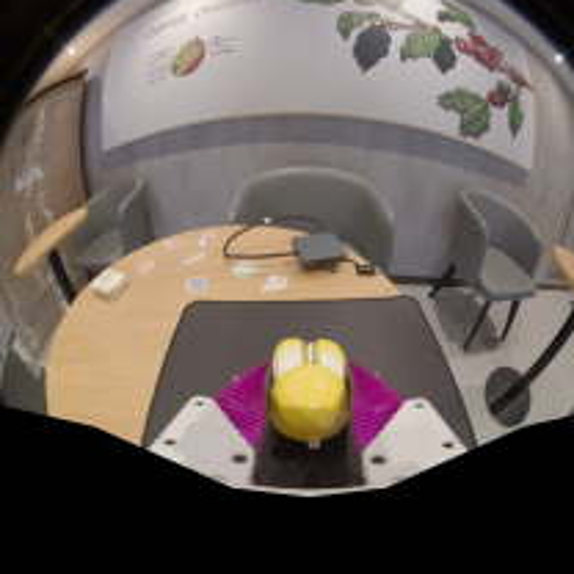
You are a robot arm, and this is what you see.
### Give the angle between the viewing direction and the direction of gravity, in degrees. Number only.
50

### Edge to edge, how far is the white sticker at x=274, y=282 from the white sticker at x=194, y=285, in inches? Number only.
3.3

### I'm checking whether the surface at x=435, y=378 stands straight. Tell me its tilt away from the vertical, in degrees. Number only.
89

